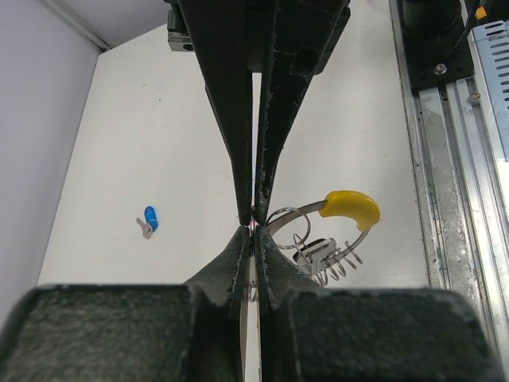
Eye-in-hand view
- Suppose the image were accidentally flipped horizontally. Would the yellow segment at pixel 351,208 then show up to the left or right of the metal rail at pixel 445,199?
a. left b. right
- b
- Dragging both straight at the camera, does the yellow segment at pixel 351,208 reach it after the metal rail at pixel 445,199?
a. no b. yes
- a
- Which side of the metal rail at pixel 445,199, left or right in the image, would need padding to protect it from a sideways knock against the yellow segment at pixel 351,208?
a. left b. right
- a
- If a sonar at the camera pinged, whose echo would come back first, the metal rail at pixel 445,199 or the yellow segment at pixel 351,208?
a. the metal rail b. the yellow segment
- b
